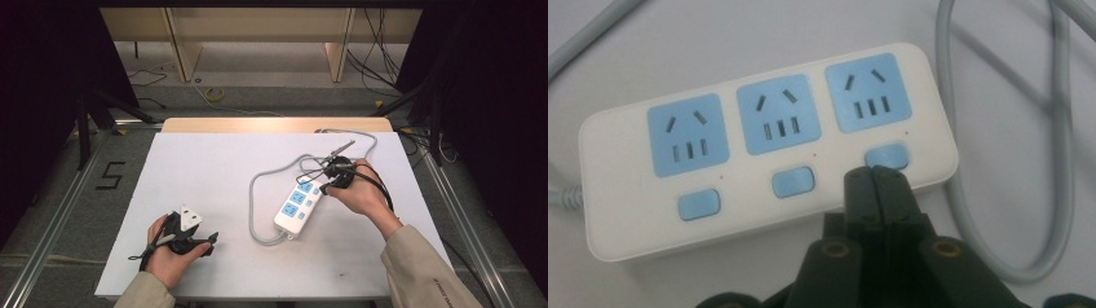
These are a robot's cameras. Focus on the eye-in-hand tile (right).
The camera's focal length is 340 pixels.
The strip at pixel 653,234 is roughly 6.9 cm across.
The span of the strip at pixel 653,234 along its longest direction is 16.6 cm.
